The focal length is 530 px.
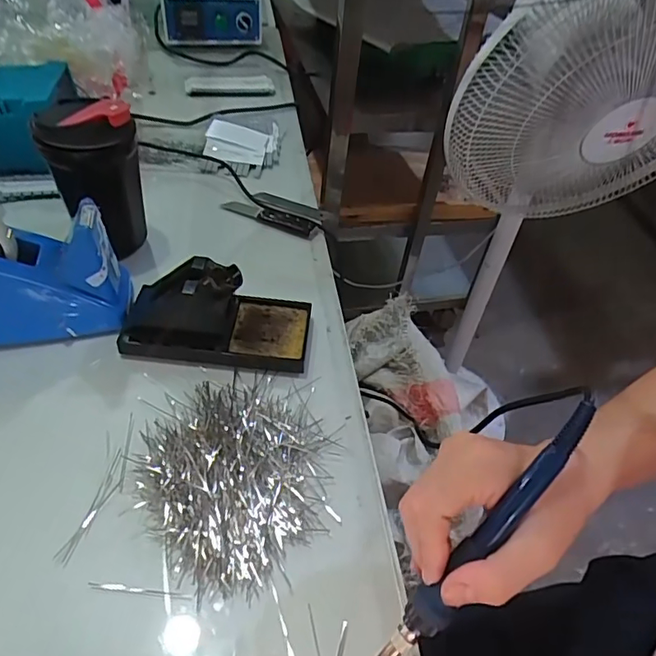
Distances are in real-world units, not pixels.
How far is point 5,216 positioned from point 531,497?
1.953 feet

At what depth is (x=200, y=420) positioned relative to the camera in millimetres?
411

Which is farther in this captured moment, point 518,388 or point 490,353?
point 490,353

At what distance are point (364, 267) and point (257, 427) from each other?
3.616 ft

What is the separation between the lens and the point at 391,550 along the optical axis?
362 millimetres

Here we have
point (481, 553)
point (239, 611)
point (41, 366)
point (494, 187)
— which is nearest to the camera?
point (481, 553)

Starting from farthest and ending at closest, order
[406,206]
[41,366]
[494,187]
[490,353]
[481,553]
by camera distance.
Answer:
[490,353] > [406,206] > [494,187] > [41,366] > [481,553]

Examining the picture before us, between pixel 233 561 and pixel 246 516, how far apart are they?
0.030 metres

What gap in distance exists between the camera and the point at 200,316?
1.476 ft

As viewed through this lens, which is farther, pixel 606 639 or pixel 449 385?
pixel 449 385

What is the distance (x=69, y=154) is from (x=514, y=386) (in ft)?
4.395

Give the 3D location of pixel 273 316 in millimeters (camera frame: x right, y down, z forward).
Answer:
(-51, -10, 491)

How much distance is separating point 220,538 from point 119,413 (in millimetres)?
135

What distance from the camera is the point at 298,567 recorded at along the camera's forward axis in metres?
0.346

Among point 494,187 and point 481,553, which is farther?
point 494,187

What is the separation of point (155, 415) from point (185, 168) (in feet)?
1.219

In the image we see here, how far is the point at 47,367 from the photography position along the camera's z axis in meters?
0.442

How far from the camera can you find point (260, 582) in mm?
337

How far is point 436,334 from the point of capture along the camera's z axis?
1.711 meters

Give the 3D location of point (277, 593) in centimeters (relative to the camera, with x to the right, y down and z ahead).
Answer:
(-3.2, 16.8, 33.3)

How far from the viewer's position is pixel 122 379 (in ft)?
1.441

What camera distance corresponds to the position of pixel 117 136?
0.451 meters

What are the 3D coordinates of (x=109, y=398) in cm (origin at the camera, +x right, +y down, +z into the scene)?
(-17.6, 5.7, 42.4)
